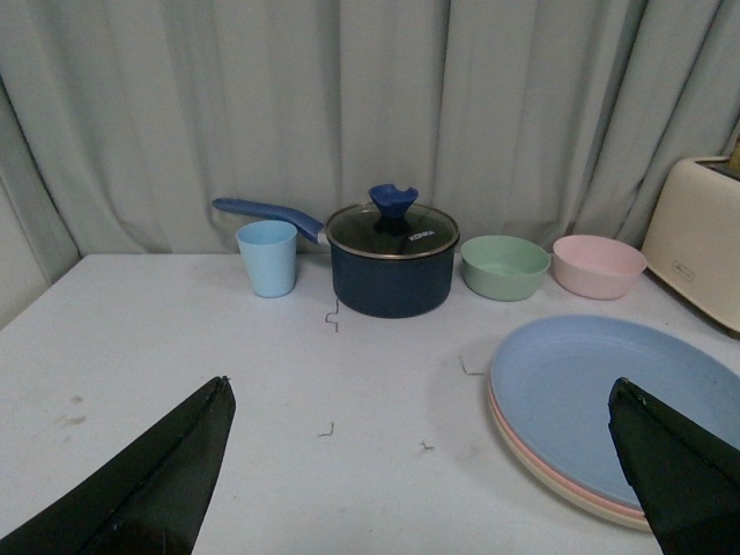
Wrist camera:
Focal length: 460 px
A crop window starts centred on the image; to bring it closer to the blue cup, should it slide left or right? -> left
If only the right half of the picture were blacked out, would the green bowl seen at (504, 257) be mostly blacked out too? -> yes
